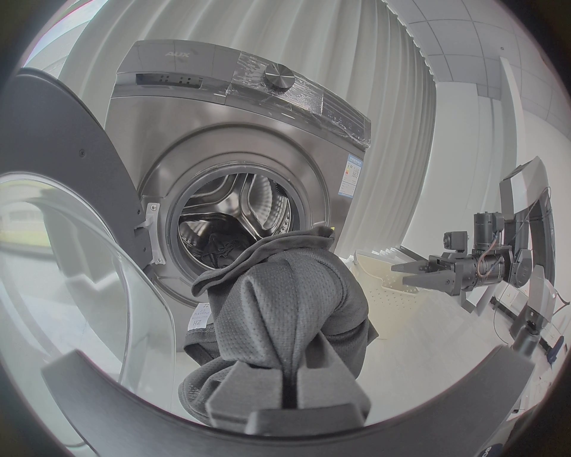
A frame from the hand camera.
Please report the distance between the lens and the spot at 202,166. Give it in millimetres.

241 millimetres.

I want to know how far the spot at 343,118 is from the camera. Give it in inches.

11.9 inches.

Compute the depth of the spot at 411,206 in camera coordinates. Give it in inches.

67.5 inches.

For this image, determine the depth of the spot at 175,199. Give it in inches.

9.4 inches.

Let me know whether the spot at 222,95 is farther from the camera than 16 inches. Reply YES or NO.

NO.

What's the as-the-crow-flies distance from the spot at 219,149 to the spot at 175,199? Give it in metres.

0.120 metres.

